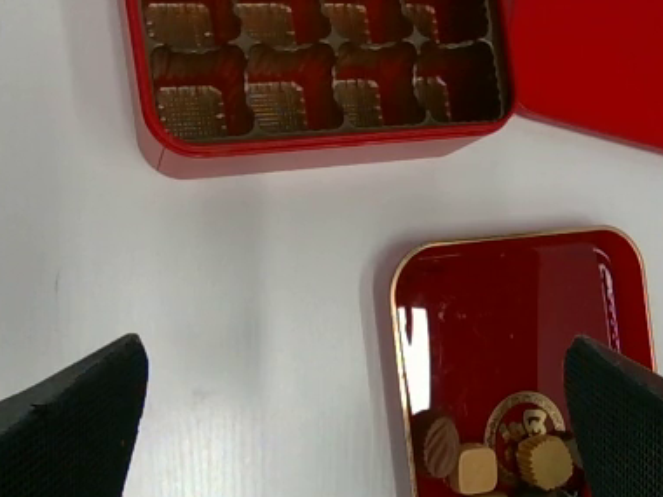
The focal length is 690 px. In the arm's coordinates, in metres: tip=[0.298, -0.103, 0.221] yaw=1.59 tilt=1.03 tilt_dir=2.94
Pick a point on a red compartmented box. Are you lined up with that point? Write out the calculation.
Red compartmented box: at (316, 7)
Where the gripper would land, going straight down: (217, 353)
Offset right in the picture ≈ 0.040 m
Offset up in the picture ≈ 0.173 m
Picture right, in the arm's axes = (cos(yaw), sin(yaw)) = (cos(1.59), sin(1.59)) = (-0.019, 1.000)
Picture up, in the arm's axes = (-sin(yaw), cos(yaw)) = (-1.000, -0.019)
Move = offset right · picture right + offset up · picture up = 0.040 · (-0.019, 1.000) + 0.173 · (-1.000, -0.019) = (-0.174, 0.037) m
Goal = tip + move = (0.298, -0.103) + (-0.174, 0.037) = (0.124, -0.066) m
Length of the move = √((-0.174)² + 0.037²) = 0.178 m
Lined up (within 0.02 m)? 0.178 ≥ 0.02, so no
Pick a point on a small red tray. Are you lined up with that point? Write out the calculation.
Small red tray: at (508, 313)
Where the gripper would land, going straight down: (217, 353)
Offset right in the picture ≈ 0.165 m
Offset up in the picture ≈ 0.023 m
Picture right, in the arm's axes = (cos(yaw), sin(yaw)) = (cos(1.59), sin(1.59)) = (-0.019, 1.000)
Picture up, in the arm's axes = (-sin(yaw), cos(yaw)) = (-1.000, -0.019)
Move = offset right · picture right + offset up · picture up = 0.165 · (-0.019, 1.000) + 0.023 · (-1.000, -0.019) = (-0.026, 0.165) m
Goal = tip + move = (0.298, -0.103) + (-0.026, 0.165) = (0.272, 0.062) m
Length of the move = √((-0.026)² + 0.165²) = 0.167 m
Lined up (within 0.02 m)? 0.167 ≥ 0.02, so no
